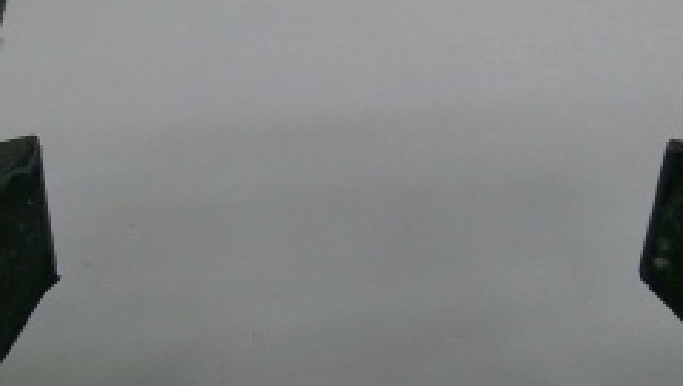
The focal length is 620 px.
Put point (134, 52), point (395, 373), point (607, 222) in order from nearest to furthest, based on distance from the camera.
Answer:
point (395, 373) → point (607, 222) → point (134, 52)

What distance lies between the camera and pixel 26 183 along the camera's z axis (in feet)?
0.265

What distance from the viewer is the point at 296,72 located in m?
0.165

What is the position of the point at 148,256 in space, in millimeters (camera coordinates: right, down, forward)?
(-43, 14, 133)

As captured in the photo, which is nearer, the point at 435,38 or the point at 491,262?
the point at 491,262

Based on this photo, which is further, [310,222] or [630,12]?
[630,12]

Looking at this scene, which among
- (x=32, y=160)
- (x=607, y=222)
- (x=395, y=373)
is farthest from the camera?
(x=607, y=222)

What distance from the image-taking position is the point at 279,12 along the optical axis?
178 millimetres

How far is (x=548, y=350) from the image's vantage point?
126 mm

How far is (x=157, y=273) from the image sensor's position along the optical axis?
132mm

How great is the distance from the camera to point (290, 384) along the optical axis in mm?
120

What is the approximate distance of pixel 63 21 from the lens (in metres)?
0.173

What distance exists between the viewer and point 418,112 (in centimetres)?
15.9

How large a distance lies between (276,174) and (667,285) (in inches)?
3.38

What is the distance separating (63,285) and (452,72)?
11.0cm

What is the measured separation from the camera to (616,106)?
0.162 metres

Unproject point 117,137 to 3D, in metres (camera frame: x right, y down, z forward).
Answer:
(-0.057, -0.014, 0.151)

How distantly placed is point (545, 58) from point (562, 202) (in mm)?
48

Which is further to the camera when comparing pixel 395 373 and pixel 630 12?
pixel 630 12

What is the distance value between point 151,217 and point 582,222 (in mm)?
97

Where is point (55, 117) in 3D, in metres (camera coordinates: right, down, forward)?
(-0.075, -0.019, 0.153)

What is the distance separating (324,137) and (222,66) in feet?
0.121
